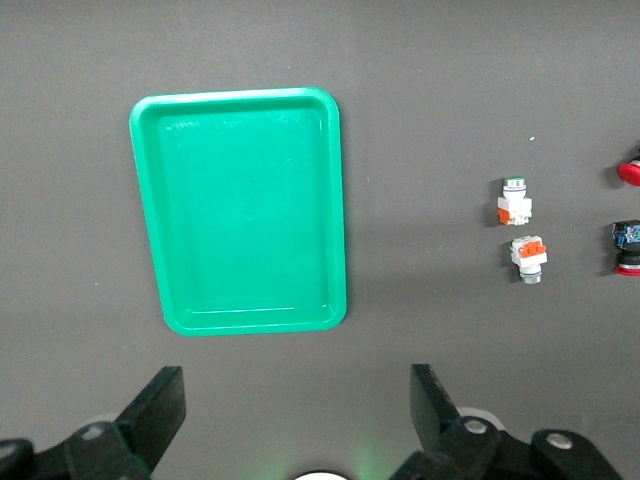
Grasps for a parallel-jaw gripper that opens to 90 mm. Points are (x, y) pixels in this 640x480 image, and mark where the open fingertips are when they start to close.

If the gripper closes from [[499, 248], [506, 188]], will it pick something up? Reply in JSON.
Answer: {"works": false, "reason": "finger_hits_object"}

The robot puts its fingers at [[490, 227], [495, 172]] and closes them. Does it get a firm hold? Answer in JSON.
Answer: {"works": false, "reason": "slips"}

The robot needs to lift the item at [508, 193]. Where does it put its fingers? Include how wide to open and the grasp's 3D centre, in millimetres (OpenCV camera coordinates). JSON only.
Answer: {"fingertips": [[506, 226], [511, 171]], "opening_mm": 77, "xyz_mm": [257, -62, 533]}

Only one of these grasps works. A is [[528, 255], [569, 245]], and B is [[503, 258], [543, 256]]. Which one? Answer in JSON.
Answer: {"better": "B", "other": "finger_hits_object"}

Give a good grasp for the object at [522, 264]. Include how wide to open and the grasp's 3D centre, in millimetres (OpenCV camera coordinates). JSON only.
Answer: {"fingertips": [[508, 235], [543, 271]], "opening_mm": 82, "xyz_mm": [294, 14, 557]}

